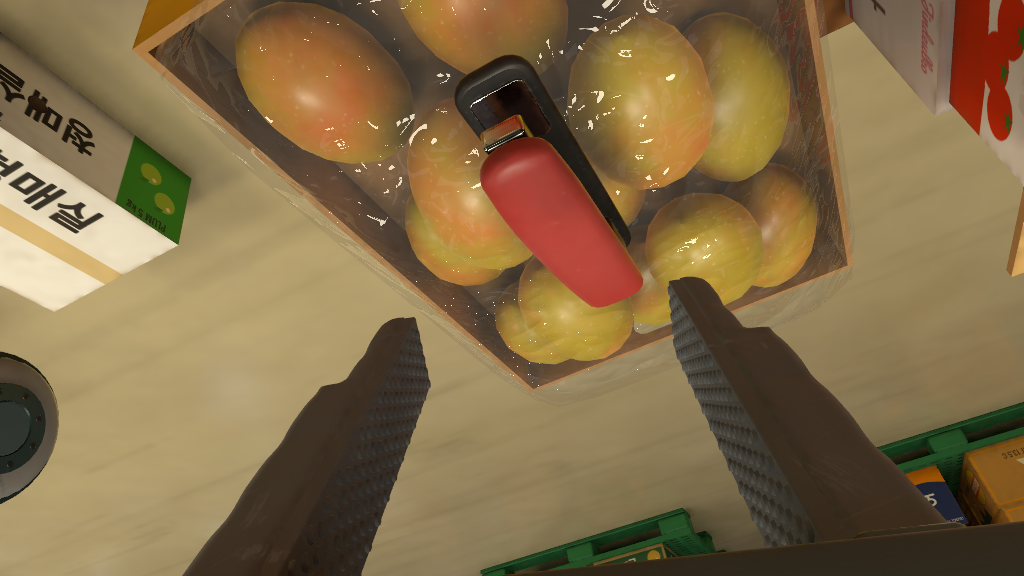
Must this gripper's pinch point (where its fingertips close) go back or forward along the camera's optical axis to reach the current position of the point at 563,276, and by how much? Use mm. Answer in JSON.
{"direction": "forward", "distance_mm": 117}

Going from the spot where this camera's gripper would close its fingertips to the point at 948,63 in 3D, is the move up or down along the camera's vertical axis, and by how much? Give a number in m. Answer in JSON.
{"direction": "up", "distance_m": 0.182}

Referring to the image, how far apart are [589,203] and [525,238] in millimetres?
31

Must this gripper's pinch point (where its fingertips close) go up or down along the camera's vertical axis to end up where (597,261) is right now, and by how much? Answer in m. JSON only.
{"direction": "up", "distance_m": 0.027}

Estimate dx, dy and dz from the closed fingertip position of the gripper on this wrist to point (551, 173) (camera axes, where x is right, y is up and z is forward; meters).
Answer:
(0.005, 0.059, 0.057)

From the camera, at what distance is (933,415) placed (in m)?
2.743

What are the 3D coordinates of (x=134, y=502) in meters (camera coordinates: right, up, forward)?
(-1.258, -0.715, 2.242)

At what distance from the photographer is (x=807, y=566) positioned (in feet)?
0.229

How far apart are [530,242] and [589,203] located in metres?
0.031

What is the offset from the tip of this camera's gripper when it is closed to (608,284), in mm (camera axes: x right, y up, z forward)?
(39, 16, 135)

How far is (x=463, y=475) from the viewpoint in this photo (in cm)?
248.6

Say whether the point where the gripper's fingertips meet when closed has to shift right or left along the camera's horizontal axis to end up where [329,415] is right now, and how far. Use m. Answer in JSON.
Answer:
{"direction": "left", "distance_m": 0.050}

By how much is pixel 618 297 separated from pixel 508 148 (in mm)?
132

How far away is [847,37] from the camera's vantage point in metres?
1.214

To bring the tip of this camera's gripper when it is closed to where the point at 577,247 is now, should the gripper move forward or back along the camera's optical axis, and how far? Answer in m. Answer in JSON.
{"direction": "forward", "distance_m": 0.095}

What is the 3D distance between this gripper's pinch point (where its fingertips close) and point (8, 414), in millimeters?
416

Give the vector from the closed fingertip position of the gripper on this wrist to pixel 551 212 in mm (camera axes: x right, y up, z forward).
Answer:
(6, 46, 72)

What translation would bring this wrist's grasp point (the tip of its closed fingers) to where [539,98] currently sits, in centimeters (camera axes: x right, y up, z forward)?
(0.2, 9.8, 8.8)

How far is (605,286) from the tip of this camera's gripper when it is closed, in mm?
142

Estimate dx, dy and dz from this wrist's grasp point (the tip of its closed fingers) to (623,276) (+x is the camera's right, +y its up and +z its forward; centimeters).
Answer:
(4.6, 2.0, 13.3)
